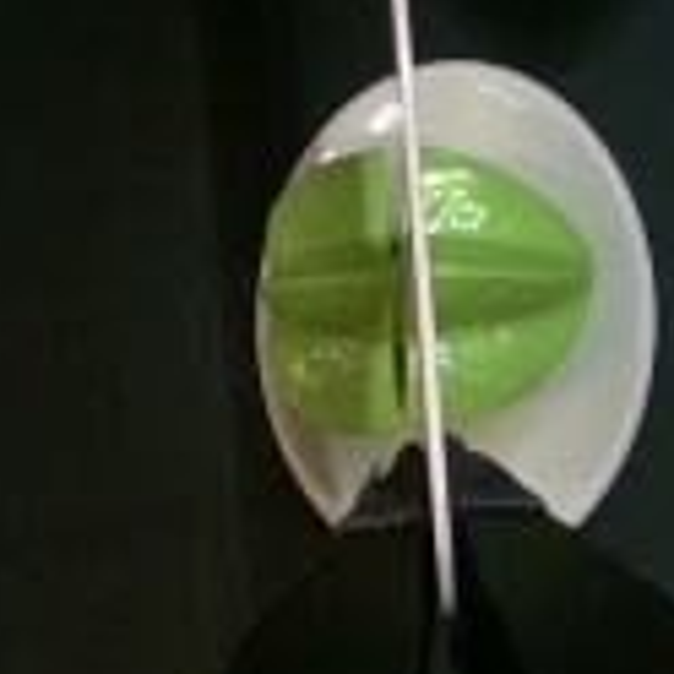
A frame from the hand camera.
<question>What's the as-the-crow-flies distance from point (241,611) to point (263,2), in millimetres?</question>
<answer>138</answer>
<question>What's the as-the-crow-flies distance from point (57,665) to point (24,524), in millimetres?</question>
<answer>32</answer>
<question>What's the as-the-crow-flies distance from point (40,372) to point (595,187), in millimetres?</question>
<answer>166</answer>
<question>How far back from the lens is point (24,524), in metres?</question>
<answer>0.249</answer>
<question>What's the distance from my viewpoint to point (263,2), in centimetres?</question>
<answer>27.0</answer>
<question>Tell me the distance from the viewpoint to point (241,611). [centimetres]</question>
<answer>23.7</answer>
